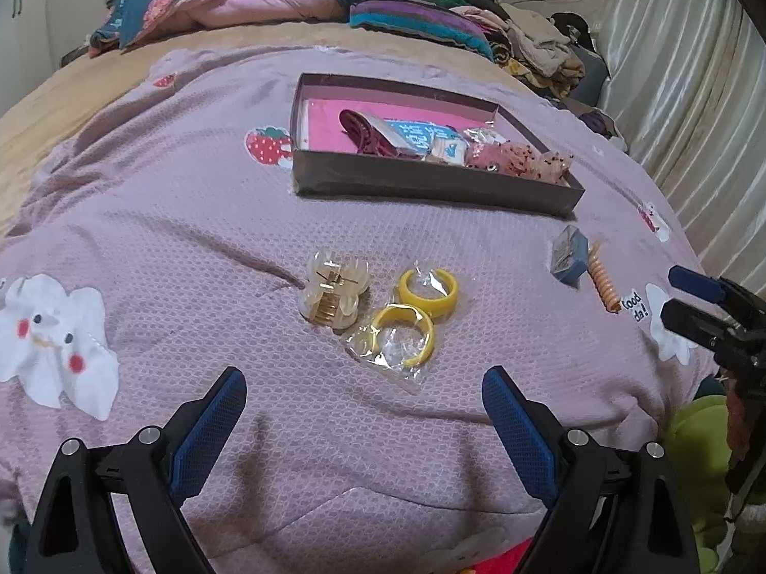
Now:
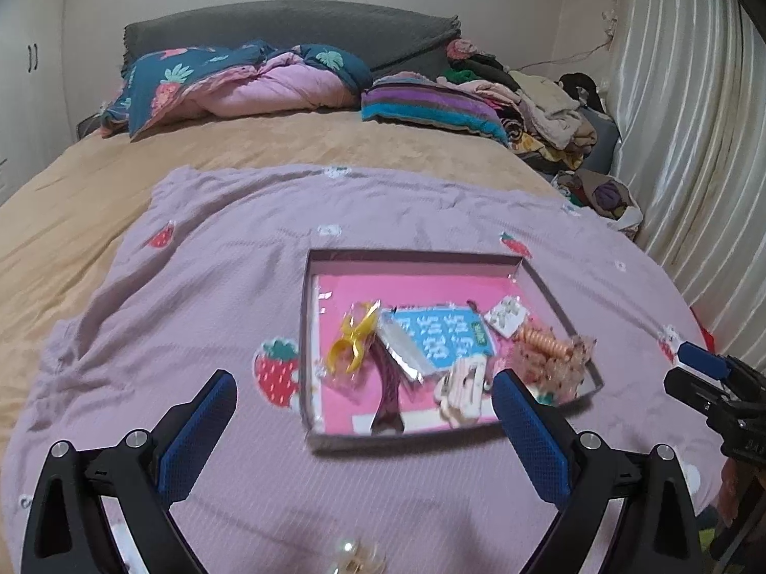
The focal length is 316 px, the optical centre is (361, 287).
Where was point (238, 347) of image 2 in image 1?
[234, 128]
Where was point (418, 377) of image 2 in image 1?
[400, 147]
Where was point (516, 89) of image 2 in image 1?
[506, 18]
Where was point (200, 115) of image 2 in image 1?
[191, 27]
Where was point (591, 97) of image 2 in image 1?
[582, 36]
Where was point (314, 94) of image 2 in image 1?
[304, 6]
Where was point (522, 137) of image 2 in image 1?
[509, 61]
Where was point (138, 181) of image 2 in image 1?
[133, 71]
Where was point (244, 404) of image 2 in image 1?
[234, 163]
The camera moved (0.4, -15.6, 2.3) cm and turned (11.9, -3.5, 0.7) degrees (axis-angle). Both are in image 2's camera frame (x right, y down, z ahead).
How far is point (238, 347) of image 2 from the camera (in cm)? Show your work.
Match in image 1: (234, 128)
Lens distortion: too large to triangulate
Depth ≈ 28.5 cm
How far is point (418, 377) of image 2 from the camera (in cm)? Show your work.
Match in image 1: (400, 147)
Lens distortion: too large to triangulate
Depth ≈ 27.5 cm
